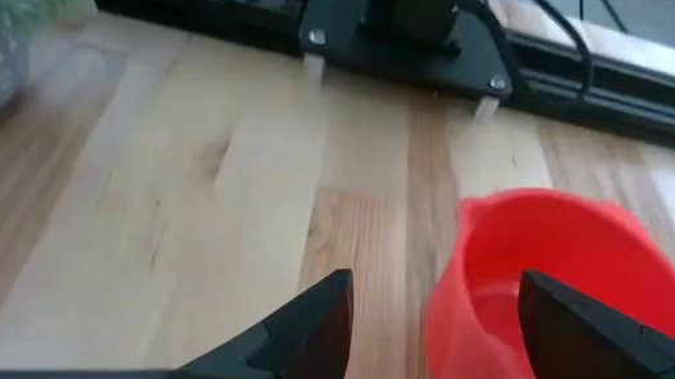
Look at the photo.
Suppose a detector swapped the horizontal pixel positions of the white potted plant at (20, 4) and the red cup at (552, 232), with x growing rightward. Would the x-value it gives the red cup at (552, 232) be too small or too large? Too small
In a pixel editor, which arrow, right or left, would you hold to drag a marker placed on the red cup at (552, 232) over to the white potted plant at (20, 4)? Left
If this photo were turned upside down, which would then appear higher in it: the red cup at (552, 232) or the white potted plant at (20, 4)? The red cup
